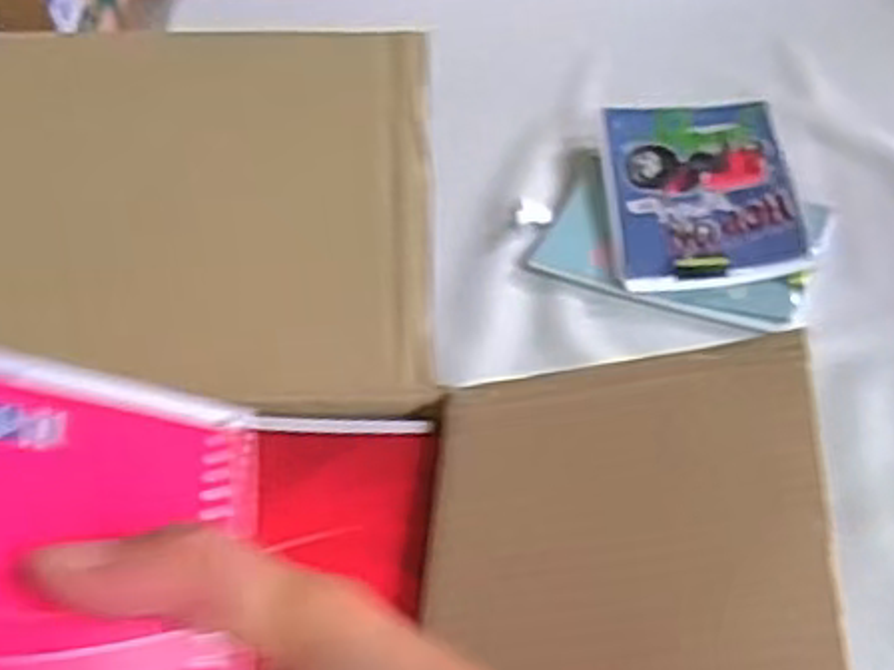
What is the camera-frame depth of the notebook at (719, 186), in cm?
96.2
